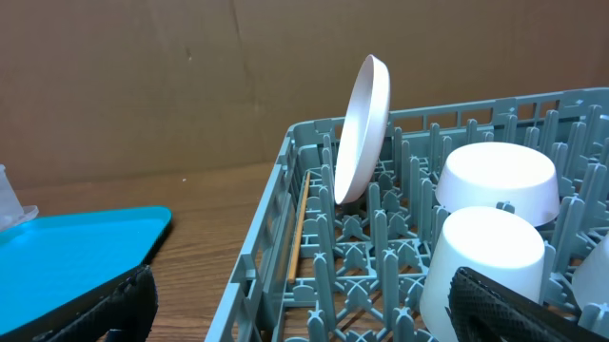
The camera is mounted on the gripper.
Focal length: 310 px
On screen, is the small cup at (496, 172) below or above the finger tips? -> above
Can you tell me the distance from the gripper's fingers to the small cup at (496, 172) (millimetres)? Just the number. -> 286
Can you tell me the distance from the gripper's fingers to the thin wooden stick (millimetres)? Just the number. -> 378
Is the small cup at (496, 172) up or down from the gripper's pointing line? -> down
